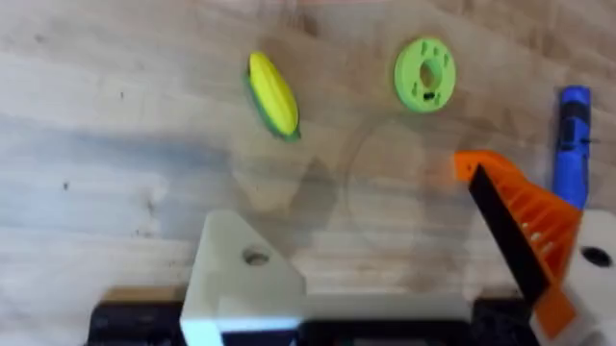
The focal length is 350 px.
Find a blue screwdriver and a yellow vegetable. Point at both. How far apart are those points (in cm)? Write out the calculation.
Blue screwdriver: pixel (573, 144), depth ~ 56.2 cm
Yellow vegetable: pixel (271, 92), depth ~ 34.9 cm
Gap across the image ~ 46.4 cm
Depth gap = 56.2 - 34.9 = 21.3 cm
Straight-line distance = sqrt(gap across the image**2 + depth gap**2) = sqrt(46.4**2 + 21.3**2) = 51.1 cm
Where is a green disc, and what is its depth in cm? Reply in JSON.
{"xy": [423, 73], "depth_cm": 45.6}
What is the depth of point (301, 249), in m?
0.400
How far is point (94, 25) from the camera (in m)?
0.308
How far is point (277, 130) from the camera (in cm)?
38.4
